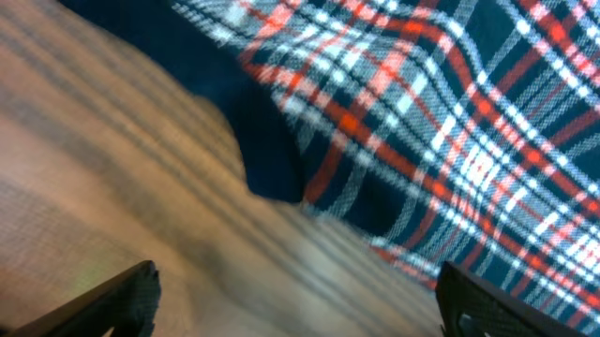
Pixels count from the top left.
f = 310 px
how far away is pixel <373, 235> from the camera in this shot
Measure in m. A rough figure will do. The depth is 0.15 metres.
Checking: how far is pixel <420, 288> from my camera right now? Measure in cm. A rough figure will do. 17 centimetres from the camera.
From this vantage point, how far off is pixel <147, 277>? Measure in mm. Roughly 89 millimetres.
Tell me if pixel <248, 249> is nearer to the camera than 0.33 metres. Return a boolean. True
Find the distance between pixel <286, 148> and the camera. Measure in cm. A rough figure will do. I'd estimate 13 centimetres.
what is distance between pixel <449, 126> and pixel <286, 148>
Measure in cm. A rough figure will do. My estimate is 7 centimetres.
